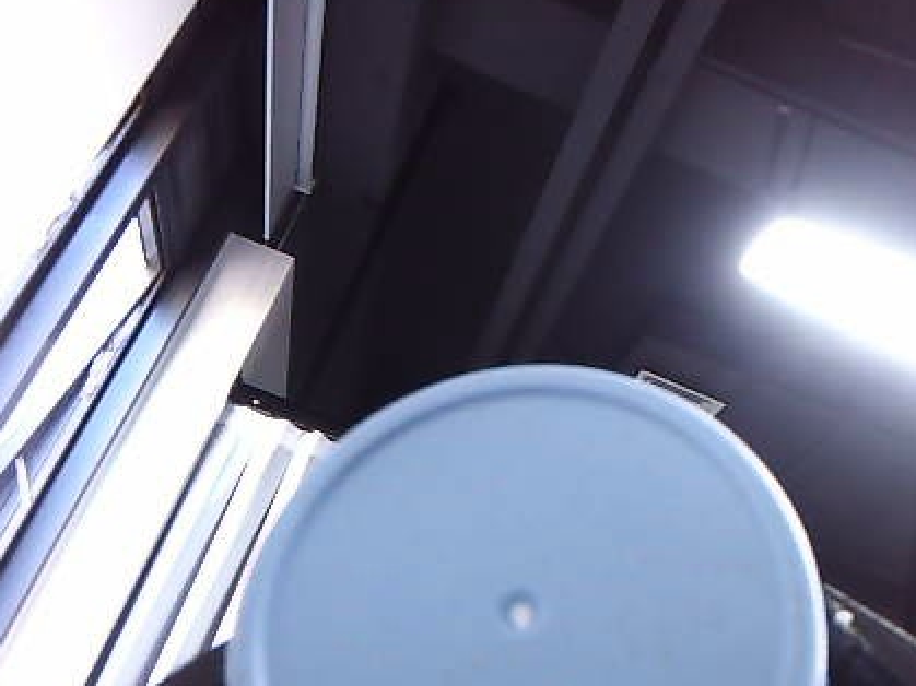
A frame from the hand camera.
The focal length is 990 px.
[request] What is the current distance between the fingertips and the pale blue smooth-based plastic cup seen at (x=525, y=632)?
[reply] 0.043 m
